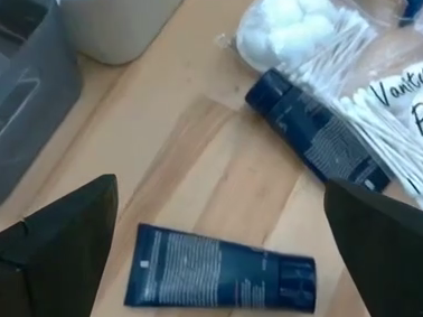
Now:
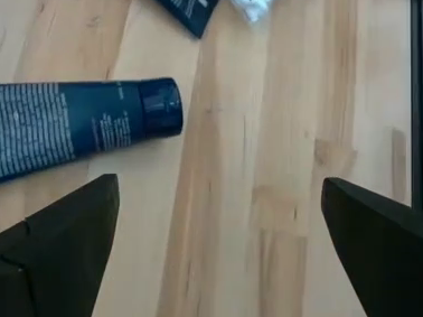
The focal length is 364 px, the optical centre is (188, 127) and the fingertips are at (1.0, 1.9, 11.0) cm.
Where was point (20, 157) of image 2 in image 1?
[179, 292]
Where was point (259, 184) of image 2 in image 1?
out of view
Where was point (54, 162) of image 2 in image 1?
[201, 305]
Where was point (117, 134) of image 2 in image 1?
[253, 298]
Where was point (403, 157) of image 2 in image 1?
out of view
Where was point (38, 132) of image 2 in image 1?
[196, 277]
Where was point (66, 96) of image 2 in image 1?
[222, 254]
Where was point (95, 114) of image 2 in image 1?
[239, 277]
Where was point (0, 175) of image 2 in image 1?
[164, 301]
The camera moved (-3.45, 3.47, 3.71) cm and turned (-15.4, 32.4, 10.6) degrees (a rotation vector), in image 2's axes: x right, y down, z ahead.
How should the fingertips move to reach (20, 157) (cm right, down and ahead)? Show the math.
In image 1: (179, 292)
Lens distortion: small
Corrected for the turn = (179, 292) rotated by (15.4, -32.4, -10.6) degrees = (-17, 219)
Shift in y = 219 − 157 = 62 px
Pixels from centre = 219 − 127 = 92 px
Depth = (focal length × move down − pixels from centre × move ahead) / shift = (364 × 3.47 − 92 × 3.71) / 62 = (1263.08 − 341.32) / 62 = 921.76 / 62 = 14.9 cm
Right of the camera = (x − centre x) × depth / focal length = (20 − 188) × 14.9 / 364 = -6.9 cm
Down from the camera = (y − centre y) × depth / focal length = (157 − 127) × 14.9 / 364 = 1.2 cm
Offset = (right, down, depth) − fingertips = (-6.9, 1.2, 14.9) − (1.0, 1.9, 11.0) = (-7.9, -0.7, 3.9) cm
Between the fingers? no
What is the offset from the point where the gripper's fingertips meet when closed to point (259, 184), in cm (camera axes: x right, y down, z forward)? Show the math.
In image 1: out of view, so can't triangulate
Depth ≈ 21.1 cm
Right of the camera = (x − centre x) × depth / focal length = (259 − 188) × 21.1 / 364 = 4.1 cm
Down from the camera = (y − centre y) × depth / focal length = (184 − 127) × 21.1 / 364 = 3.3 cm
Offset = (right, down, depth) − fingertips = (4.1, 3.3, 21.1) − (1.0, 1.9, 11.0) = (3.1, 1.4, 10.1) cm
Between the fingers? no
